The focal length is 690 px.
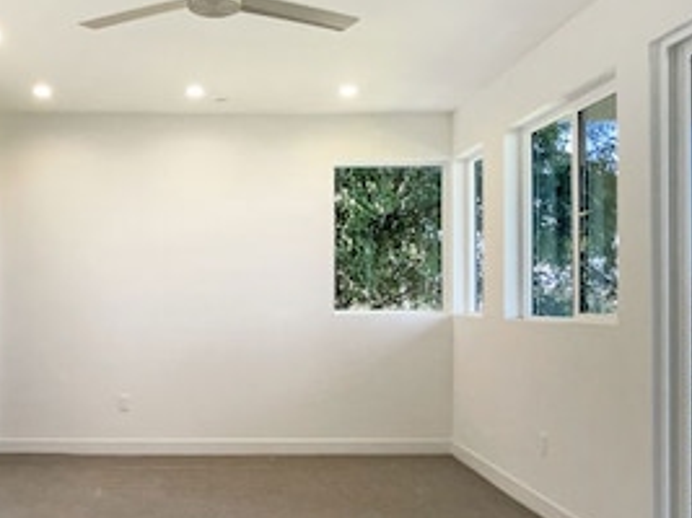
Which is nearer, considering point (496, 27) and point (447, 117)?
point (496, 27)

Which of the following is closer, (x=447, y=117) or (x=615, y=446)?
(x=615, y=446)

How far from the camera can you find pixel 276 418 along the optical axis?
531cm

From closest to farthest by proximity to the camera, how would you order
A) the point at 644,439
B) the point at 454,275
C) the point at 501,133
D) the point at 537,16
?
1. the point at 644,439
2. the point at 537,16
3. the point at 501,133
4. the point at 454,275

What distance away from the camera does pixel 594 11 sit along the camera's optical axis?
3.62 metres

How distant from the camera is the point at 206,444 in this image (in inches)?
205

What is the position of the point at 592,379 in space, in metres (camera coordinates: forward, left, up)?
(3.57, -1.14, -0.60)

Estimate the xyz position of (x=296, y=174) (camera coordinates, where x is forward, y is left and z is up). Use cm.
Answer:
(546, 44, 65)

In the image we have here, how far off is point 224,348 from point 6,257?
184 cm

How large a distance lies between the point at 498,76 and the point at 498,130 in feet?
1.13

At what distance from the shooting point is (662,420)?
308cm

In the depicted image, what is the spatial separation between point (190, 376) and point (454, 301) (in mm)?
2136

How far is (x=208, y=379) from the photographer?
5247 mm

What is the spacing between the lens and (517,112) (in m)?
4.50

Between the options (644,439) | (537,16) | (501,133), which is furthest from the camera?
(501,133)

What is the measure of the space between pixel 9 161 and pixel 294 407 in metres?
2.94

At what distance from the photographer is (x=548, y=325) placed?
13.3 ft

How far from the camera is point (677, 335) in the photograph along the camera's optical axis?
3.07m

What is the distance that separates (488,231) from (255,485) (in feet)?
7.54

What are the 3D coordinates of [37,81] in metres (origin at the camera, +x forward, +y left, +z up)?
(4.29, 2.04, 1.16)

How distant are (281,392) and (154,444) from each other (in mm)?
1074

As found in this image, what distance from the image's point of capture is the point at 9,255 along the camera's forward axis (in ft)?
16.4
